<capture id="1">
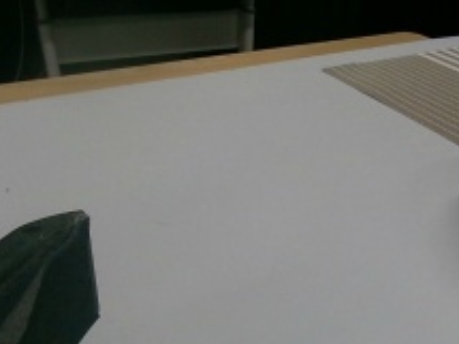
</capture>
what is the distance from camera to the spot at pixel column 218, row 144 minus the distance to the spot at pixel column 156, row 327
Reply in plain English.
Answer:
by 15 cm
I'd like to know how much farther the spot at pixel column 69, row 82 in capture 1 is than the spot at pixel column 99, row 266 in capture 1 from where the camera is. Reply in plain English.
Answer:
Something like 22 cm.
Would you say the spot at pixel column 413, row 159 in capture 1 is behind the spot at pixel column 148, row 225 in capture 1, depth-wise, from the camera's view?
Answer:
yes
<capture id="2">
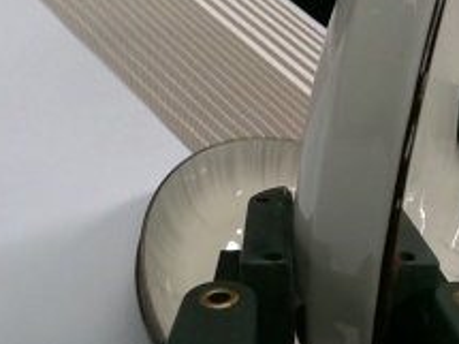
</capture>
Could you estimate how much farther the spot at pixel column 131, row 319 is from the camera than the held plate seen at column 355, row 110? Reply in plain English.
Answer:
Around 14 cm, I think.
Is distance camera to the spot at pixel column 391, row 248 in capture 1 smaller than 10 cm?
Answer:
no
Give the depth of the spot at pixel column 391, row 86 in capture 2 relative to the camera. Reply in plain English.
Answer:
6 cm or so.
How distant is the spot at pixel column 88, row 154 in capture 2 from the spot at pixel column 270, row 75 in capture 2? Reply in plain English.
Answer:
Around 20 cm.
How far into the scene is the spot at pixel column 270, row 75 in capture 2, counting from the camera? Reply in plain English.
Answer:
Its depth is about 41 cm.
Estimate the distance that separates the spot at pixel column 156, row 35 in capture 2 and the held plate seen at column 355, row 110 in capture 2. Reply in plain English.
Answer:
Roughly 36 cm.
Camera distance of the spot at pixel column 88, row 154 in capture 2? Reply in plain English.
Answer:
The camera is 27 cm from the spot at pixel column 88, row 154 in capture 2.
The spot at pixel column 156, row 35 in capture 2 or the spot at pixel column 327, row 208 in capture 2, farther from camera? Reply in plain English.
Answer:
Farther: the spot at pixel column 156, row 35 in capture 2
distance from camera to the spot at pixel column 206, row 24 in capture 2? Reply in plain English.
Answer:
Its depth is about 44 cm.
